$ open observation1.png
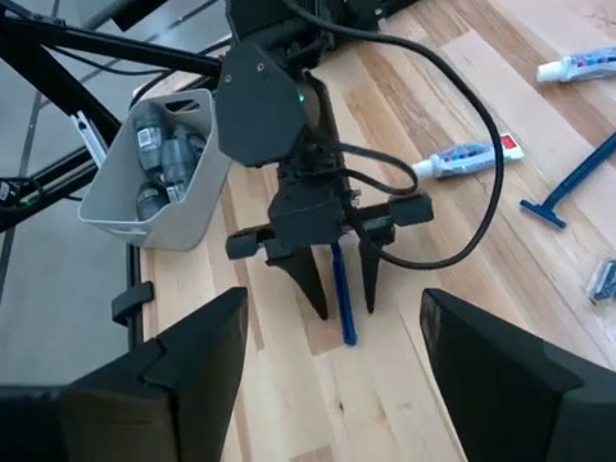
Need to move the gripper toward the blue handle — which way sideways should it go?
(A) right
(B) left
A
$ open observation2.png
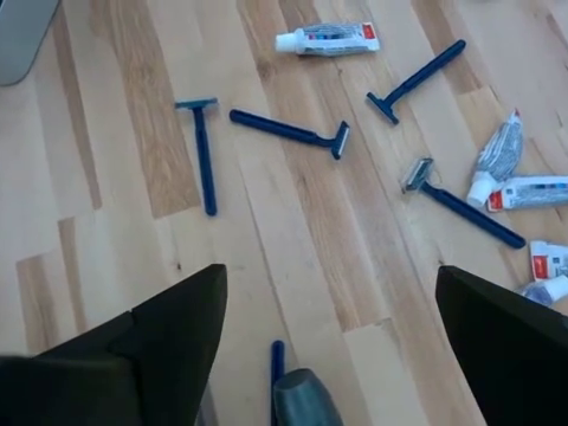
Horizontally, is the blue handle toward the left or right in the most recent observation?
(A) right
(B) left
A
